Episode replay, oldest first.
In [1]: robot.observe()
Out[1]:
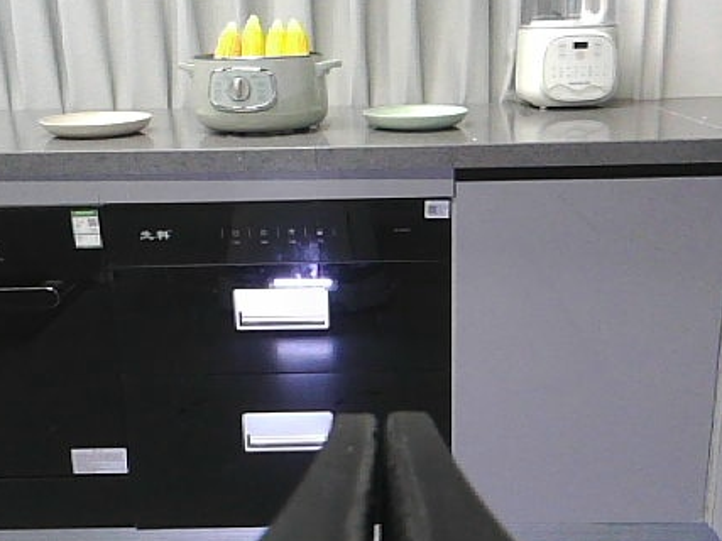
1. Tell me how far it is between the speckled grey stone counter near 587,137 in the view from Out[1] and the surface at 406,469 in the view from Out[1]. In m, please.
Around 1.35m
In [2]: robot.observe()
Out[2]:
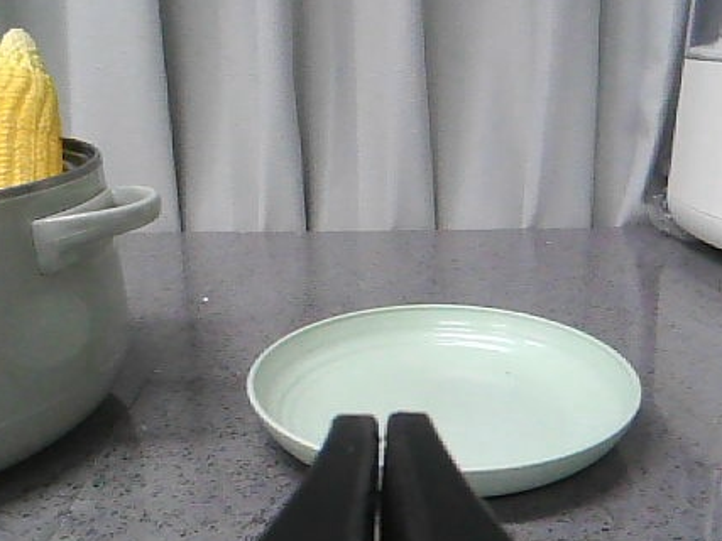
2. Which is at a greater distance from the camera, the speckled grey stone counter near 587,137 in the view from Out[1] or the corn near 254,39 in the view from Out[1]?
The corn
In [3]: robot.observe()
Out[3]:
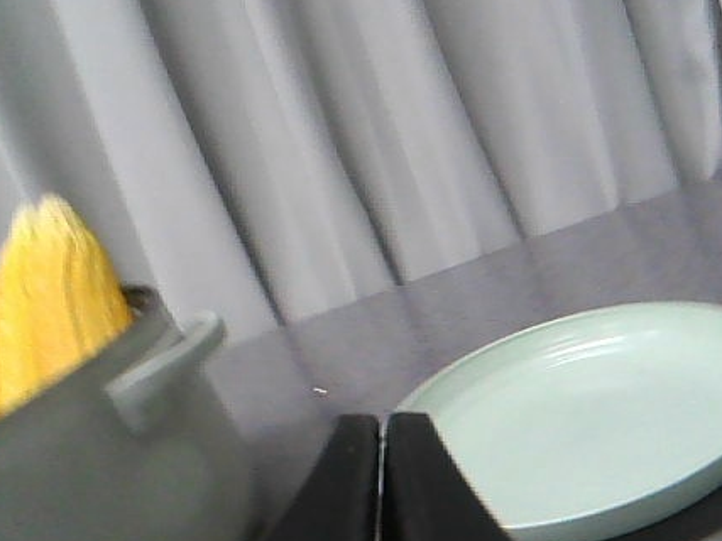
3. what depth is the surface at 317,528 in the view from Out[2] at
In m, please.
Around 0.08m
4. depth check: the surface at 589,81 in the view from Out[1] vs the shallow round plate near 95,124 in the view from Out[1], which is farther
The surface at 589,81 in the view from Out[1]
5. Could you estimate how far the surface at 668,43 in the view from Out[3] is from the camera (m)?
Around 0.74m
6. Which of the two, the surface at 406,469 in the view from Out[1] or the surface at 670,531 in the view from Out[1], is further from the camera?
The surface at 670,531 in the view from Out[1]
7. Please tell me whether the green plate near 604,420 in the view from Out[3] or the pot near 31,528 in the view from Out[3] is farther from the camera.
The green plate
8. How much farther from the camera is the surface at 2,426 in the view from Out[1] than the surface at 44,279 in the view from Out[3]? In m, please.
1.08m
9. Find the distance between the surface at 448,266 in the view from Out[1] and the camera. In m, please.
Around 1.42m
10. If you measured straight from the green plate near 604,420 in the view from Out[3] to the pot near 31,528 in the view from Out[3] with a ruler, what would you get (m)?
Around 0.26m
